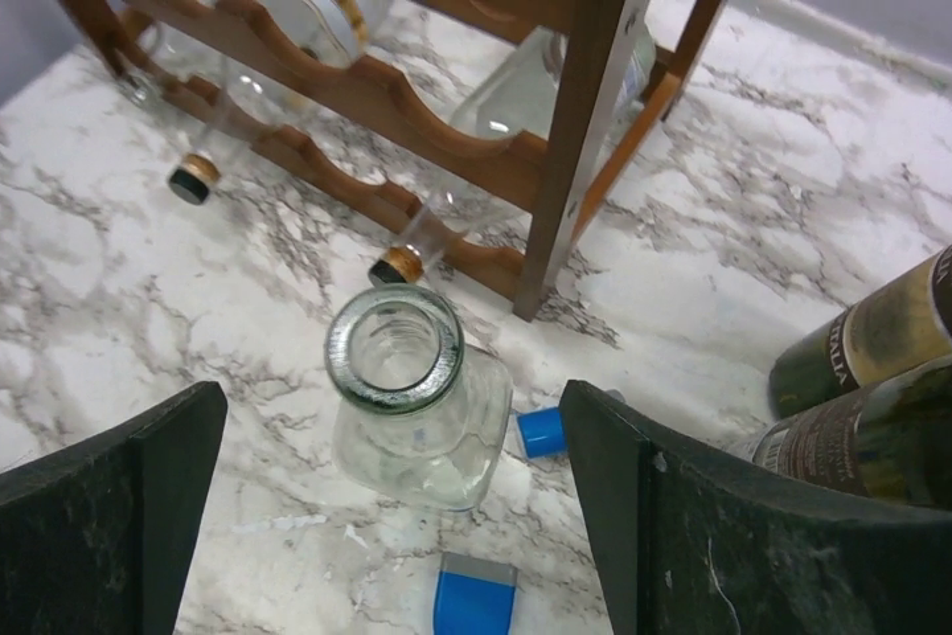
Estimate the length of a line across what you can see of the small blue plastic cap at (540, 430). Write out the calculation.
Physical span ≈ 2.6 cm
Opposite edges: (537, 412), (546, 456)
Span in pixels = √((546 − 537)² + (456 − 412)²) = 45 px
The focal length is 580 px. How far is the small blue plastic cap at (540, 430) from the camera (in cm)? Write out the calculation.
Distance = focal length × physical span ÷ span in pixels = 580 × 2.6 ÷ 45 = 33.5 cm
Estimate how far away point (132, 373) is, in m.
0.40
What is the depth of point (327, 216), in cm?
43.9
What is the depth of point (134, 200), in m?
0.46
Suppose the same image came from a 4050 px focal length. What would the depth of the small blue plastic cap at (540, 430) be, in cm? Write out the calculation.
Distance = focal length × physical span ÷ span in pixels = 4050 × 2.6 ÷ 45 = 234.0 cm
